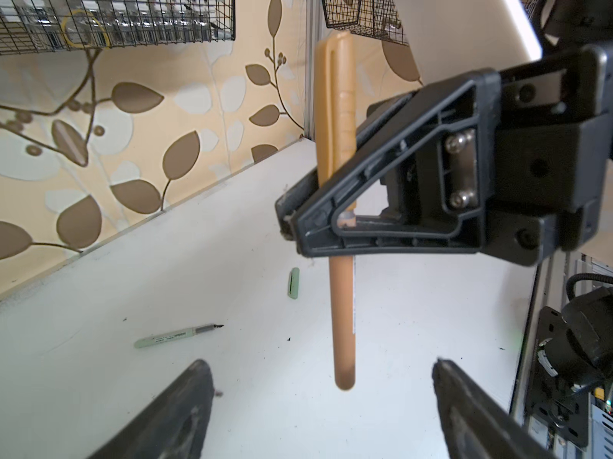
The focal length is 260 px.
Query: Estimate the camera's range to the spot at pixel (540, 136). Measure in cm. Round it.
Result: Around 9 centimeters.
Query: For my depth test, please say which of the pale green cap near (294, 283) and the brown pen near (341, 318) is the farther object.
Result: My answer is the pale green cap.
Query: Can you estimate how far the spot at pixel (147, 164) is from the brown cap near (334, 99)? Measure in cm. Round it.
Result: Somewhere around 58 centimeters.
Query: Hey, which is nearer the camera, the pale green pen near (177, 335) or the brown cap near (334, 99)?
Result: The brown cap is the nearer one.
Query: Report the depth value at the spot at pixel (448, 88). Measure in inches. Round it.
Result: Roughly 4 inches from the viewpoint.
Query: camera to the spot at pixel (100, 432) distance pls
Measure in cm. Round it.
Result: It's 33 centimeters away.
